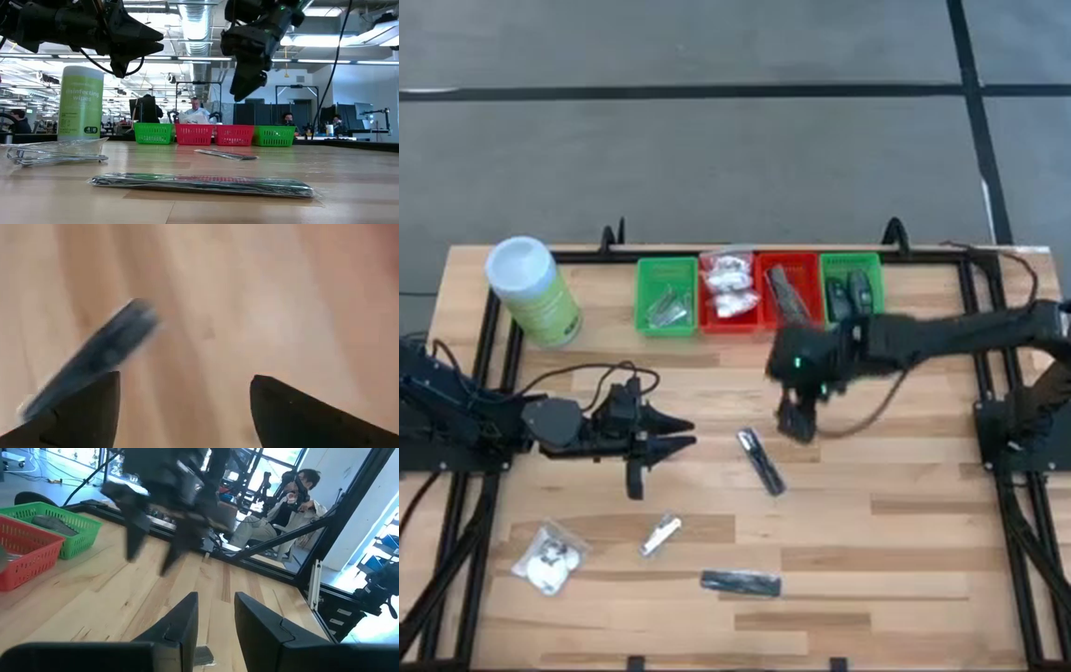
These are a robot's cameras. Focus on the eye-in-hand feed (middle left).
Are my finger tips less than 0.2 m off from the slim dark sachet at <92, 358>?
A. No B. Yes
B. Yes
